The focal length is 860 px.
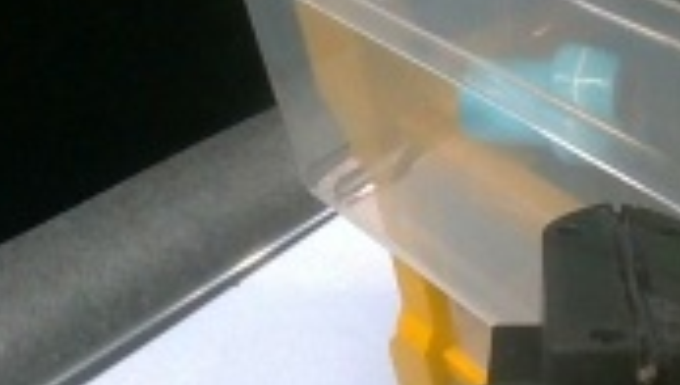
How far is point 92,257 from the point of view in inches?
56.68

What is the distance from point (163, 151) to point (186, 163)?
0.06m

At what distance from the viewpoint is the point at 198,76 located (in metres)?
1.38

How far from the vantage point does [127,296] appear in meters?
1.41

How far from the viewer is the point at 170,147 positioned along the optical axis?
4.691 feet

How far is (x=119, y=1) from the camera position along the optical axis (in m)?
1.25

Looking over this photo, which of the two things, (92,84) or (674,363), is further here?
(92,84)

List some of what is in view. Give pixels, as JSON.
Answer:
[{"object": "clear drawer", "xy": [524, 17]}]

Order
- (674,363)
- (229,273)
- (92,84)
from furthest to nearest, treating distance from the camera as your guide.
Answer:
(229,273) > (92,84) > (674,363)

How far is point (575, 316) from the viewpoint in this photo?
8.5 centimetres

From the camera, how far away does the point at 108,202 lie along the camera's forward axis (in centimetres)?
147.4

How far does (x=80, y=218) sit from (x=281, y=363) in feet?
3.62

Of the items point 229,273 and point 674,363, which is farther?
point 229,273

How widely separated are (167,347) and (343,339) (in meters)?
0.09

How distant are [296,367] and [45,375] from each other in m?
1.04

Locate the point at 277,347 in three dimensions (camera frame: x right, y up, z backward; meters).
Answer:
(-0.029, -0.078, -0.439)

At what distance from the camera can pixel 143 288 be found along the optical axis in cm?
141.6

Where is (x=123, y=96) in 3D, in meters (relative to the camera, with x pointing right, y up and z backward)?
(-0.300, 0.137, -1.337)
